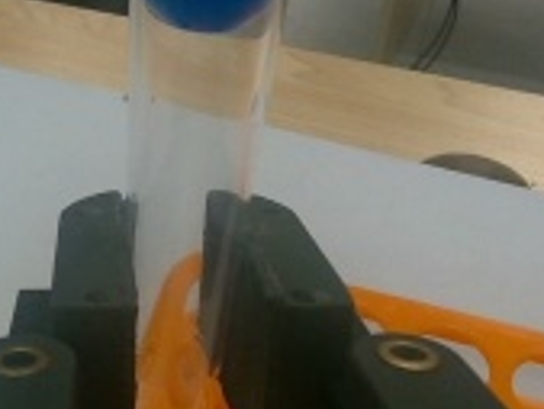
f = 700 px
* **more distant of the surface at (x=497, y=227) / the blue-capped tube @ (x=197, y=117):** The surface at (x=497, y=227)
* **the surface at (x=445, y=14) depth:** 150.2cm
* **depth excess of the surface at (x=478, y=8) over the surface at (x=436, y=297):** 154.7cm
* **camera depth of the surface at (x=69, y=397):** 6.5cm
* **viewer distance to the surface at (x=37, y=362):** 7.1cm
* **the surface at (x=375, y=214) distance from lens:** 27.5cm
